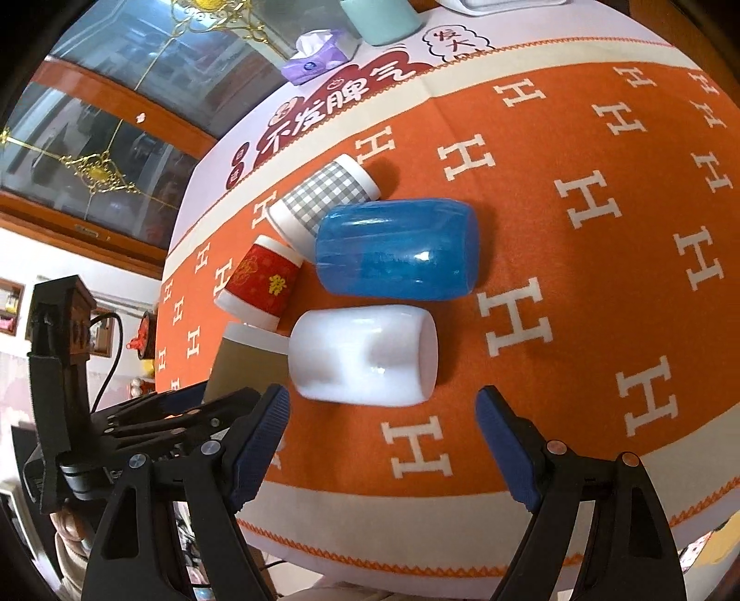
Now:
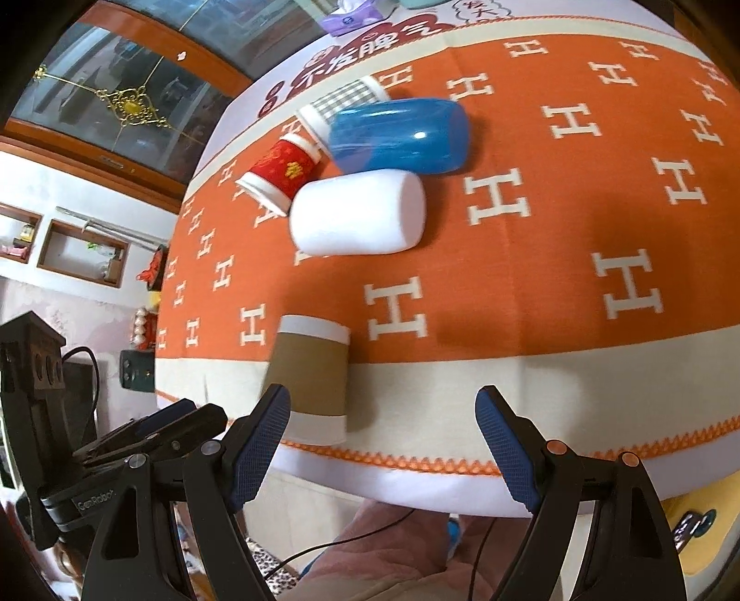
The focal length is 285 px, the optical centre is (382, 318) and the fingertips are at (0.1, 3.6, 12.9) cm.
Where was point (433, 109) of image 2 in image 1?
[434, 219]
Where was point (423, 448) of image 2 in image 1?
[447, 561]
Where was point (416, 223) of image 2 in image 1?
[433, 370]
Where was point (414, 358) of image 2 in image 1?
[441, 493]
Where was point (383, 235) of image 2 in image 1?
[399, 389]
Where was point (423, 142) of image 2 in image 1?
[428, 264]
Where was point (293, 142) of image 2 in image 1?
[271, 249]
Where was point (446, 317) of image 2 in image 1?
[471, 456]
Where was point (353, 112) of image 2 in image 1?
[337, 216]
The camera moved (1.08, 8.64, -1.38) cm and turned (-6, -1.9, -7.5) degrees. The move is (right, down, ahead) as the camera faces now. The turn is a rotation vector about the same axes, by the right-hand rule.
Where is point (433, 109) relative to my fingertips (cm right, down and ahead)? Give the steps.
In image 1: (434, 219)
Lens distortion: too large to triangulate
Depth: about 16.3 cm
Right of the camera: about 3.7 cm
Down from the camera: about -15.1 cm
Offset = (right, down, depth) - fingertips = (3.7, -15.1, 16.3) - (0.1, 3.6, 12.9) = (3.6, -18.7, 3.4) cm
Between the fingers? no
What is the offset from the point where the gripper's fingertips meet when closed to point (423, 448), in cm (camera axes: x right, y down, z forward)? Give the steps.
In image 1: (447, 561)
Lens distortion: too large to triangulate
Depth: about 18.6 cm
Right of the camera: about 2.9 cm
Down from the camera: about 9.3 cm
Offset = (right, down, depth) - fingertips = (2.9, 9.3, 18.6) - (0.1, 3.6, 12.9) = (2.8, 5.7, 5.7) cm
Between the fingers? no
